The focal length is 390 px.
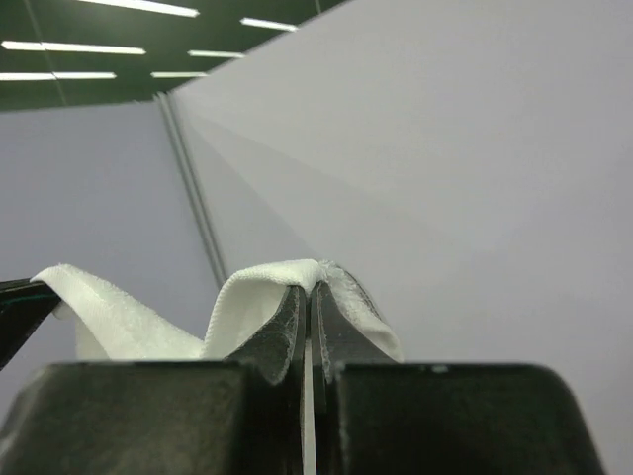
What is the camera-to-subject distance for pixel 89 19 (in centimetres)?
219.1

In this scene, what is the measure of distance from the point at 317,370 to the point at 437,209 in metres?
0.58

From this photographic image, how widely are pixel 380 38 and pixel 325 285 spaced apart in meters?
0.55

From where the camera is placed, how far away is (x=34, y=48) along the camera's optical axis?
6.876ft

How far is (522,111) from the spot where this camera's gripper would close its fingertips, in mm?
489

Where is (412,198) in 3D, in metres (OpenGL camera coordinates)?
(0.161, 0.066, -0.636)

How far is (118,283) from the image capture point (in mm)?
801

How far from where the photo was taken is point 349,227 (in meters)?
0.73

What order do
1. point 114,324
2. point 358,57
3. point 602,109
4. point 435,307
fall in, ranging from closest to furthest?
1. point 114,324
2. point 602,109
3. point 358,57
4. point 435,307

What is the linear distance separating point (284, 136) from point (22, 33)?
214.3 cm

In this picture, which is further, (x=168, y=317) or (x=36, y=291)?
(x=168, y=317)

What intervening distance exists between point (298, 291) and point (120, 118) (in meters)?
0.82

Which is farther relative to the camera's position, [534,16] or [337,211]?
[337,211]

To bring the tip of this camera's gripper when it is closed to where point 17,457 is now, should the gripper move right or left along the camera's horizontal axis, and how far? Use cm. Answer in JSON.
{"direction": "left", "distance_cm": 2.1}

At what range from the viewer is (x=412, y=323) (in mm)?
714

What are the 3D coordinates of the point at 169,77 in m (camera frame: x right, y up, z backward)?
(-1.022, 1.131, -2.702)

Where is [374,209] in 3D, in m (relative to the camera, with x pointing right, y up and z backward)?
(0.105, 0.052, -0.684)

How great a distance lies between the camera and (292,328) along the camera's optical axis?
10.0cm

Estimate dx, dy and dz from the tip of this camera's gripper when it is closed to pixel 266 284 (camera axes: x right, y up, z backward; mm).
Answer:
(-18, 2, -9)

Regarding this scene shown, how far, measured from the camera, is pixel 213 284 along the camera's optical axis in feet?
3.22

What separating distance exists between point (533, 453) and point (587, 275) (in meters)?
0.61

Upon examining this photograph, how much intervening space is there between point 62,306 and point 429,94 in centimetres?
52.3

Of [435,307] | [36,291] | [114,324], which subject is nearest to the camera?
[114,324]

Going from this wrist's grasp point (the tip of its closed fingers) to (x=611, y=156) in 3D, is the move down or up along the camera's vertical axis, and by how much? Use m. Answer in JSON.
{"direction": "up", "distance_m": 0.121}

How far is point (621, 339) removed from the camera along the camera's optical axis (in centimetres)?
52.4

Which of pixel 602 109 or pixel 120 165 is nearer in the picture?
pixel 602 109

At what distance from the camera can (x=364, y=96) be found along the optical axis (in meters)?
0.62
